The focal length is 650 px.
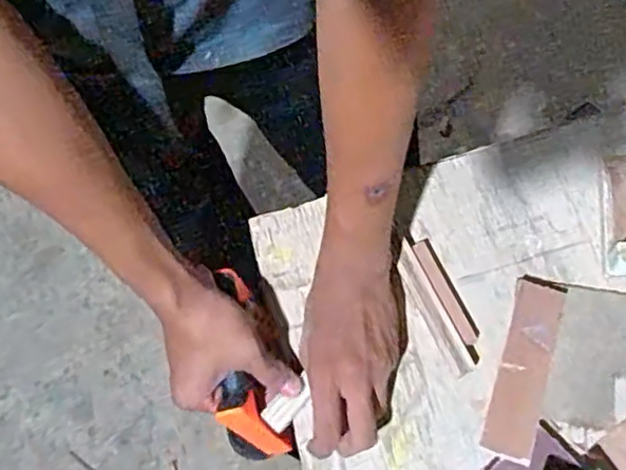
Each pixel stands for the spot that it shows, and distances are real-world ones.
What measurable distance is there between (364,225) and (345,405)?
0.438ft

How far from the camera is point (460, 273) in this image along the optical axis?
22.33 inches

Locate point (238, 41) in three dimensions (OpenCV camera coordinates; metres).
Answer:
(-0.052, -0.139, 0.471)

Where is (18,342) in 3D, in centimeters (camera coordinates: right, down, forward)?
(-56.4, 20.6, 137.2)

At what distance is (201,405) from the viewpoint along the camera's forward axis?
1.693ft

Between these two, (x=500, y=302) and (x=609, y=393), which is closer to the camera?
(x=609, y=393)

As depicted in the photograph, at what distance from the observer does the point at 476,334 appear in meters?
0.54

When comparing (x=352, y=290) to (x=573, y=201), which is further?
(x=573, y=201)

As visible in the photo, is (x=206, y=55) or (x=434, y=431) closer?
(x=206, y=55)

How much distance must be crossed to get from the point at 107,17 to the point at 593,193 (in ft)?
1.39

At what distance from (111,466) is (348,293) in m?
0.94

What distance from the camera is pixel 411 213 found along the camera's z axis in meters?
0.59

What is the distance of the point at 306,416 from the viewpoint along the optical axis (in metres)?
0.54

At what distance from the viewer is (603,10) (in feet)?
5.14

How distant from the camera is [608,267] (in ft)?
1.72

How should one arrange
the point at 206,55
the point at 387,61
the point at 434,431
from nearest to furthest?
the point at 387,61 → the point at 206,55 → the point at 434,431

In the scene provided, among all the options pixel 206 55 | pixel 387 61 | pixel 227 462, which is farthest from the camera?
pixel 227 462

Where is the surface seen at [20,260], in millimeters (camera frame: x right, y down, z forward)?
(-590, 48, 1431)

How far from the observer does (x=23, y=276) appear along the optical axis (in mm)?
1421

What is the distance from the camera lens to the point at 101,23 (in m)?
0.40

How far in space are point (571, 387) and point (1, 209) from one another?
1319 millimetres

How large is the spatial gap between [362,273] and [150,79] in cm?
20.3

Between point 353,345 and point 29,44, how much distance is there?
28.6cm
